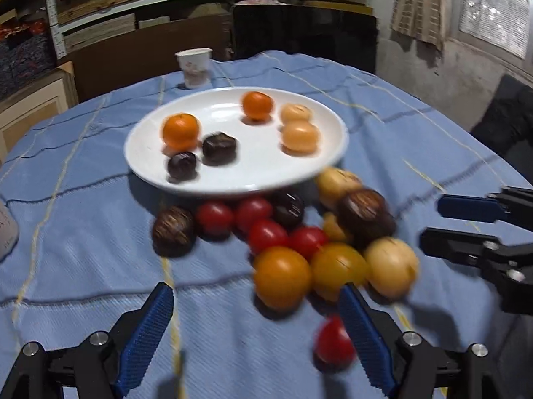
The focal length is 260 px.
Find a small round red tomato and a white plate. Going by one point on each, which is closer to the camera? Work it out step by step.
Small round red tomato: at (266, 234), depth ≈ 18.1 cm
White plate: at (259, 167), depth ≈ 26.8 cm
Comparison: 18.1 < 26.8
Closer: small round red tomato
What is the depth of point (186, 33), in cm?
105.2
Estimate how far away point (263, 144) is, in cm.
30.0
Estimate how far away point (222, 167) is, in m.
0.268
